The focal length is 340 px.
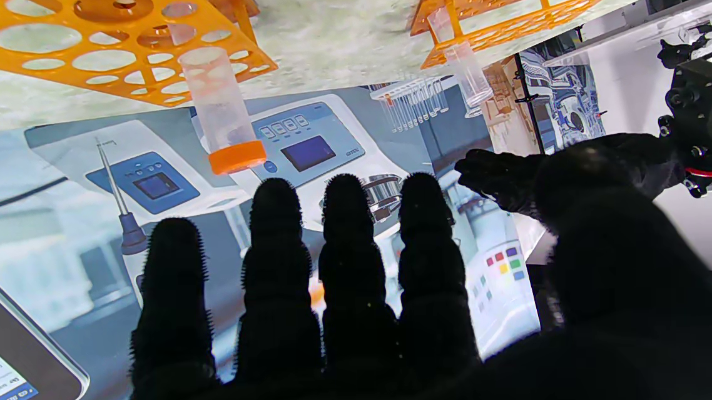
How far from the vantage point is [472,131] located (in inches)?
52.41

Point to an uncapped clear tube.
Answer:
(465, 74)

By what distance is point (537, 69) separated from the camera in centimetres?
176.2

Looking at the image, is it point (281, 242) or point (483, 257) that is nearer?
point (281, 242)

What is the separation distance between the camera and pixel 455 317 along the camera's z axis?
0.10 metres

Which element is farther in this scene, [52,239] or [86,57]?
[52,239]

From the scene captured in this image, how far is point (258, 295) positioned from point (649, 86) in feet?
13.88

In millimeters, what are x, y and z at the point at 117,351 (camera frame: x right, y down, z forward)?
(-341, 217, 486)

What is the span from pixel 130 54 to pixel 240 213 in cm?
48.2

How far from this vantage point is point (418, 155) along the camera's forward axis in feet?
3.70

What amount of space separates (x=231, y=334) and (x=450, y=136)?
39.99 inches

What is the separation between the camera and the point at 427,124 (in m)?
1.22

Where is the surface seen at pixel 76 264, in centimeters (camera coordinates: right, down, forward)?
(-39.2, 9.0, 47.4)

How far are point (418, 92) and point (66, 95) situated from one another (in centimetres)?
105.5

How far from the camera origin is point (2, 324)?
1.354 feet

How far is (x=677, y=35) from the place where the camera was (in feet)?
6.32

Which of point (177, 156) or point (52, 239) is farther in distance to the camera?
point (177, 156)

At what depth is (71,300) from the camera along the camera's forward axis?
1.517 feet
